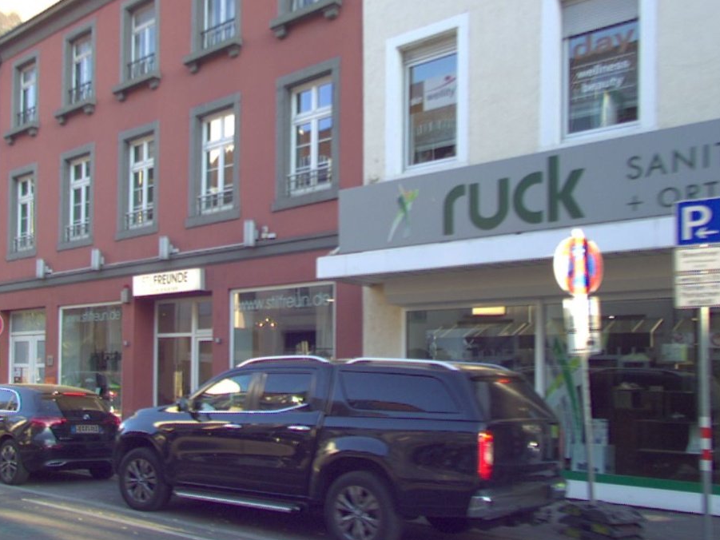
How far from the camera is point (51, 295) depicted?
58.8 feet

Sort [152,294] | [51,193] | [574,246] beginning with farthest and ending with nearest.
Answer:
[51,193] > [152,294] > [574,246]

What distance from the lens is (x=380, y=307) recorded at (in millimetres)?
12279

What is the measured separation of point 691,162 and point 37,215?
14779 mm

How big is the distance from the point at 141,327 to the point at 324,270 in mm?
6278

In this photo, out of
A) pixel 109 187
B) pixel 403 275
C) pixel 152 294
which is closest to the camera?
pixel 403 275

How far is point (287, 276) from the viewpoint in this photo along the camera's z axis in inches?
530

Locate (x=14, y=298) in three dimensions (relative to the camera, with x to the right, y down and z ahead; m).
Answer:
(-8.53, 0.63, 18.85)

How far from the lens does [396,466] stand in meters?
6.88

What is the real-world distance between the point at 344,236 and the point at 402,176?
129 centimetres

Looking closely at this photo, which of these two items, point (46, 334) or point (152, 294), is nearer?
point (152, 294)

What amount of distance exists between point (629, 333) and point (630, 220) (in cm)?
1062

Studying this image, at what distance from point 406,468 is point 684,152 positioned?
14.2 feet

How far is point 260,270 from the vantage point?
1384 cm

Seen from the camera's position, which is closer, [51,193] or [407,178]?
[407,178]

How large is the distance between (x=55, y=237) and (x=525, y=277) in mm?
11885

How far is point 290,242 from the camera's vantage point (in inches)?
527

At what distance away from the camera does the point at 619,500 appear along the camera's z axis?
32.4ft

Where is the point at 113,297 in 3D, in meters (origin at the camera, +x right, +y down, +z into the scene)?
(-5.19, 0.53, 16.35)

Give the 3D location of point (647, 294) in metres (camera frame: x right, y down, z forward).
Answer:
(3.33, 0.31, 9.98)

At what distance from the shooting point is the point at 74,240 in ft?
58.5

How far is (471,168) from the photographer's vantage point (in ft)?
33.5

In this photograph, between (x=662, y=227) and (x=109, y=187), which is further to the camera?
(x=109, y=187)
